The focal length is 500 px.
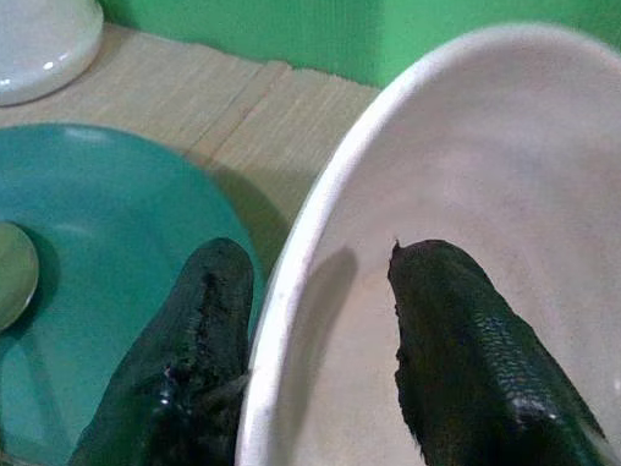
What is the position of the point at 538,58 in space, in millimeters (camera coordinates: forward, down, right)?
(112, -39, 51)

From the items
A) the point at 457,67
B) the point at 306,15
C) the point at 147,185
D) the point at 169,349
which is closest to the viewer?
the point at 169,349

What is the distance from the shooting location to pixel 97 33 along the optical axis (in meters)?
0.309

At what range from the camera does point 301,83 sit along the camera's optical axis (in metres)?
0.288

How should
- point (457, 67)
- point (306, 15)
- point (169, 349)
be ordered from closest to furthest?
1. point (169, 349)
2. point (457, 67)
3. point (306, 15)

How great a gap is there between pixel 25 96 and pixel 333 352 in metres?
0.271

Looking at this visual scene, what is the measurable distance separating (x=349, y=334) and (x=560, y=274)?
8.1 centimetres

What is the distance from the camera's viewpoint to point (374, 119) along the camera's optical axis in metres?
0.084

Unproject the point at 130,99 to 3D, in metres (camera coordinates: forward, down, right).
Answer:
(0.293, -0.081, -0.110)

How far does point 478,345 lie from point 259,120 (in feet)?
0.740

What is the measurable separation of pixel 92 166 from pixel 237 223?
82 millimetres

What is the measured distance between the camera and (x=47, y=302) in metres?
0.200

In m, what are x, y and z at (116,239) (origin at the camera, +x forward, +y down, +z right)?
(0.209, 0.003, -0.084)

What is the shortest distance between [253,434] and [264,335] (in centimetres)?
1.3

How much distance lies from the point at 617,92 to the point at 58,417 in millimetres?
203

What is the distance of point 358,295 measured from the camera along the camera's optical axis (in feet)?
0.411

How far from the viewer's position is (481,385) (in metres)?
0.065

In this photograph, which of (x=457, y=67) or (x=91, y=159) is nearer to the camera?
(x=457, y=67)

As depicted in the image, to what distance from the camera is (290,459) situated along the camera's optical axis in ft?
0.356

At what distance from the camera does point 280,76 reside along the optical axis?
294 mm

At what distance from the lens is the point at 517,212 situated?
0.155m

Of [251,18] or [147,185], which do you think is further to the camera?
[251,18]

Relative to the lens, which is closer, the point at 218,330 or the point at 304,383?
the point at 218,330
